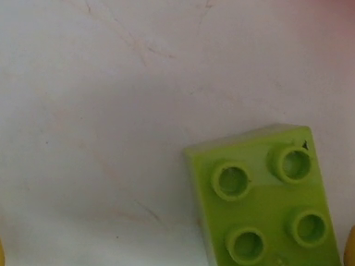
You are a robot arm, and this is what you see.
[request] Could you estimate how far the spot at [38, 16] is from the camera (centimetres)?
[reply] about 10.4 centimetres
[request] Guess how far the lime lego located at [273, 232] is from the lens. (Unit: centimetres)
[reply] about 9.2 centimetres
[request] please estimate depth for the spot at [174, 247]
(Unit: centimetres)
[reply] about 11.2 centimetres
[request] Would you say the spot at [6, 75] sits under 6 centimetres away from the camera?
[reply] no
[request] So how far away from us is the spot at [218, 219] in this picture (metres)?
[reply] about 0.091 metres
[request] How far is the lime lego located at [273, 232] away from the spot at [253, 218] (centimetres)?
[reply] about 0.6 centimetres
